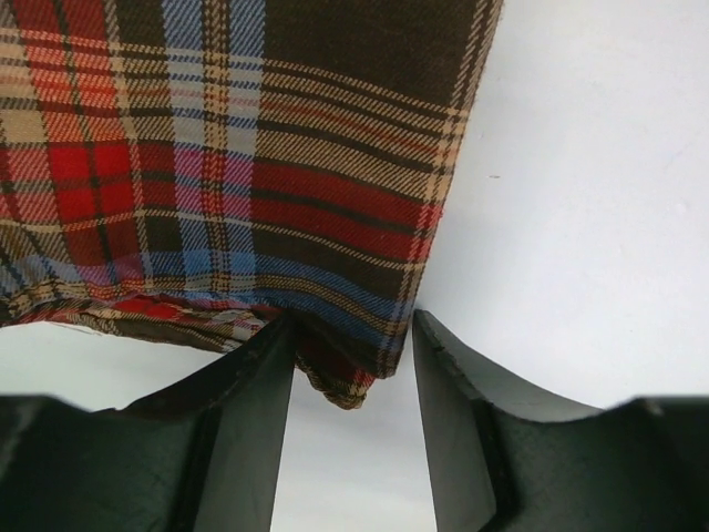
Input: Along the viewing direction, how far away is point 523,49? Measure in cm. Number only.
Output: 10.3
Input: Determine whether point 94,310 is located at a distance greater than 9 cm from the camera.
Output: yes
Input: Let me check the distance from point 555,63 to point 94,310. Measure in cm. Number only.
Output: 14.7
Input: Camera distance of point 493,122? Measure in cm. Number only.
Output: 11.4
Input: Point 574,328 and point 555,63: which one is nearer to the camera?
Output: point 555,63
Input: From where the camera stands, is point 86,405 or point 8,249 closer?
Output: point 8,249
Input: Quick check: how far is point 86,405 from point 523,49? Measure in cm. Number only.
Output: 26.9
Input: I need the actual distance from point 493,122 to point 574,328, not the on-screen one. Measure in cm. Number only.
Output: 8.2
